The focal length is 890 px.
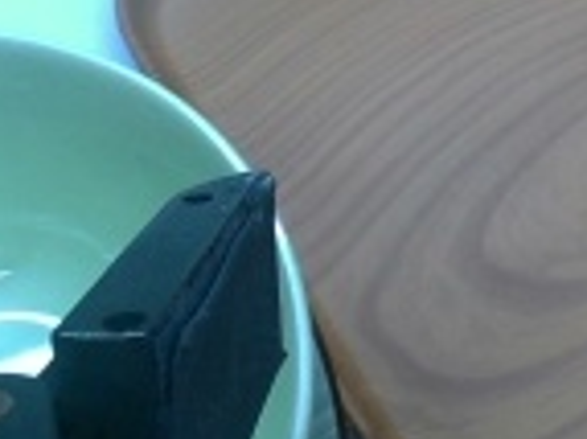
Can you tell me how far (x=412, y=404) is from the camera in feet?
0.652

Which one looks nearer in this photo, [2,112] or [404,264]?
[2,112]

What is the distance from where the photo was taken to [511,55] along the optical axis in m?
0.234

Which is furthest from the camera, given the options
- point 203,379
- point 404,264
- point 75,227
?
point 404,264

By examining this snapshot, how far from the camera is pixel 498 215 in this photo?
0.707 ft

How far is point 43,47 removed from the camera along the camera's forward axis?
0.156 m

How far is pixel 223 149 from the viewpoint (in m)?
0.148

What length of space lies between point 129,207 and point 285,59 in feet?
0.250

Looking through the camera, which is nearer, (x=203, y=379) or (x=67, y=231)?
(x=203, y=379)

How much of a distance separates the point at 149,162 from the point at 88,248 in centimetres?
3.5

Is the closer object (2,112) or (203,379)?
(203,379)

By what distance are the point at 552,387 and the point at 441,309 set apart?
31 mm

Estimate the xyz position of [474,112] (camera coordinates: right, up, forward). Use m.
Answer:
(0.047, 0.028, 0.227)

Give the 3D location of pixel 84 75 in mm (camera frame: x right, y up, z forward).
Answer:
(-34, 24, 157)

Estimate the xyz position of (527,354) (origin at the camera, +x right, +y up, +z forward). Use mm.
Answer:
(54, -31, 201)

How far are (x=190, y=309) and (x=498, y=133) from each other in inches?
6.28

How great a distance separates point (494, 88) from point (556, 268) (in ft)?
0.170

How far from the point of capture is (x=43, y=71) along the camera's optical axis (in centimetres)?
15.9

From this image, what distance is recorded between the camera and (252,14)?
241mm

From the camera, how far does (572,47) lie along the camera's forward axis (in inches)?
9.20

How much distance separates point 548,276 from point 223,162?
0.318 feet

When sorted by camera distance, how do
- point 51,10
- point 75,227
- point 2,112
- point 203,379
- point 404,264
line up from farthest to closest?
1. point 51,10
2. point 404,264
3. point 75,227
4. point 2,112
5. point 203,379

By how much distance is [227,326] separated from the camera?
87mm
